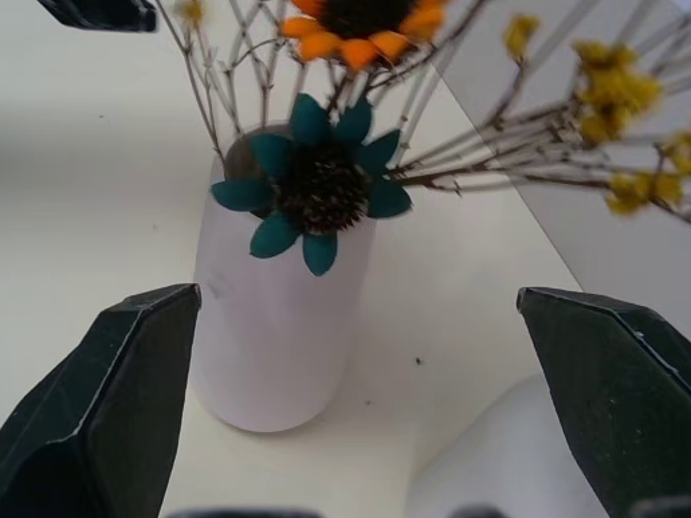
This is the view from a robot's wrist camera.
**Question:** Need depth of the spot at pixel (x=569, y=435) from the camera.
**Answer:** 0.090 m

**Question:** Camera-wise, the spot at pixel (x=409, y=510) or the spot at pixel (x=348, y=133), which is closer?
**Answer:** the spot at pixel (x=348, y=133)

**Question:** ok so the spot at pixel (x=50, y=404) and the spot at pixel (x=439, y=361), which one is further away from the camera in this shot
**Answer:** the spot at pixel (x=439, y=361)

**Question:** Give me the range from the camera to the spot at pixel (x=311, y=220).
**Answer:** 0.155 m

